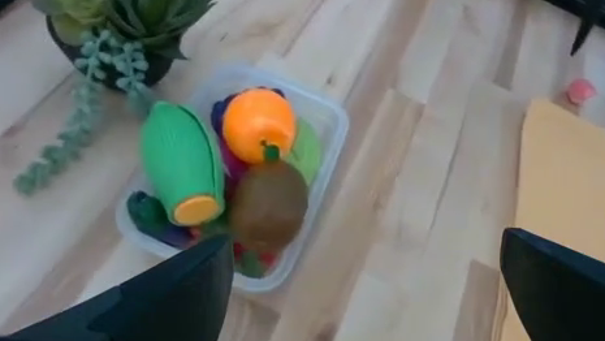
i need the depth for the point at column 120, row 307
About 0.068 metres from the camera.

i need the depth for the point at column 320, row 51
About 0.459 metres from the camera.

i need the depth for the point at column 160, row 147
About 0.267 metres from the camera.

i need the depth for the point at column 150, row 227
About 0.270 metres from the camera.

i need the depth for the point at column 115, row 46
About 0.330 metres from the camera.

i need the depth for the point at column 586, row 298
About 0.073 metres from the camera.

